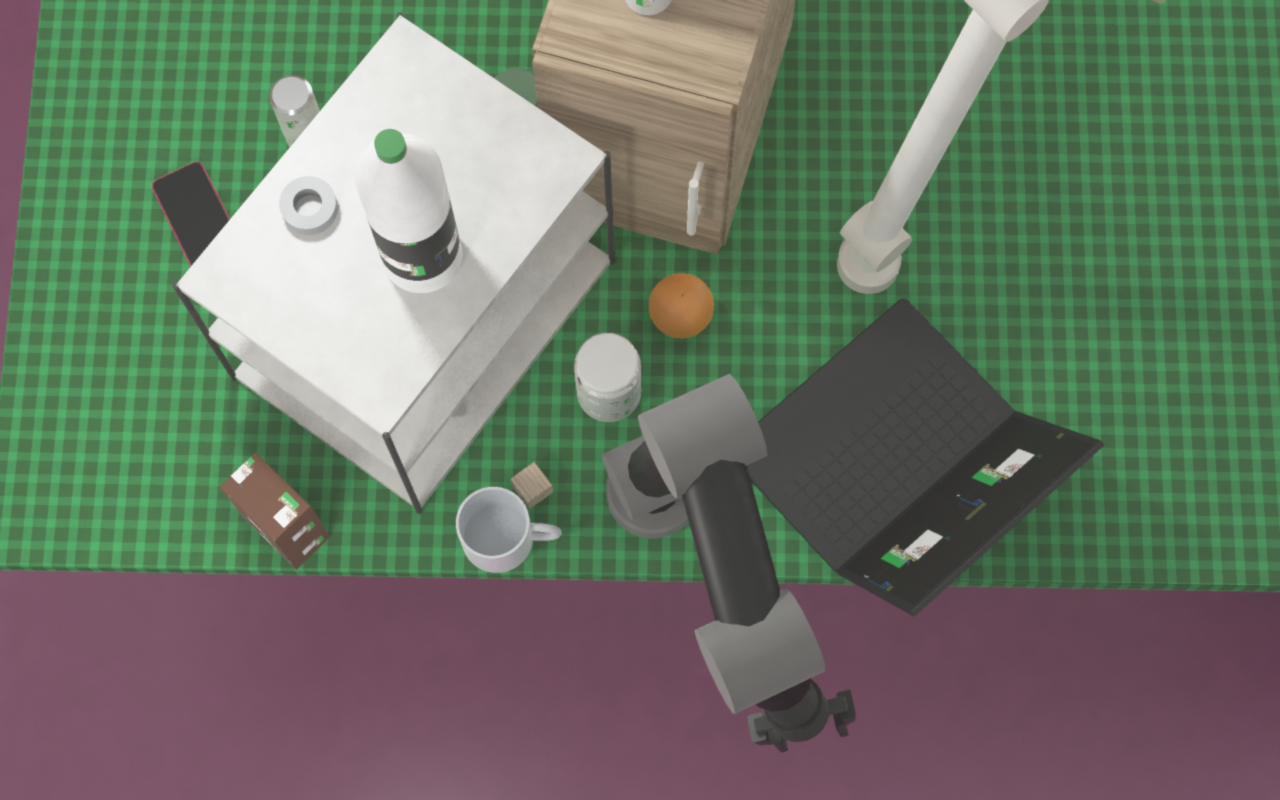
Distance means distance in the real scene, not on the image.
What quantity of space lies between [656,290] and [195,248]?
590mm

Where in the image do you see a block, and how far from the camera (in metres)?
(531, 485), 2.612 metres

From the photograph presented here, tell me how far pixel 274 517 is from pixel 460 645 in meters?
1.038

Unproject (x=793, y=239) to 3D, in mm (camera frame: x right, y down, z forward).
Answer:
(195, -204, 2739)

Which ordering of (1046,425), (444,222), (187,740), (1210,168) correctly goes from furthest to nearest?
(187,740) > (1210,168) > (1046,425) > (444,222)

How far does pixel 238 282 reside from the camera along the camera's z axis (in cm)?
235.8

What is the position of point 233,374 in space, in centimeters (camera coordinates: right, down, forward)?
(-50.3, -3.2, 266.8)

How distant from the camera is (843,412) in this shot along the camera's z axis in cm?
266.2

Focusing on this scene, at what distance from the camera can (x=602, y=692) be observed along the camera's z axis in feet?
11.315

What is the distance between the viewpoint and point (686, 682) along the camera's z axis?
11.328 feet

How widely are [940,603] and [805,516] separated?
0.927 m

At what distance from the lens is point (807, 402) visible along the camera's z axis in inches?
104.96

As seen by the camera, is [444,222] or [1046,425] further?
[1046,425]

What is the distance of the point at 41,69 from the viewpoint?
9.220 feet

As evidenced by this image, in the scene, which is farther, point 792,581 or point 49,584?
point 49,584

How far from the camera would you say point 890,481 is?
263.6 centimetres

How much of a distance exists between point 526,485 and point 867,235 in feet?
1.674

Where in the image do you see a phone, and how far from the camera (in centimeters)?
(191, 208), 274.6 centimeters

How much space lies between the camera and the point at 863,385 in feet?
8.766
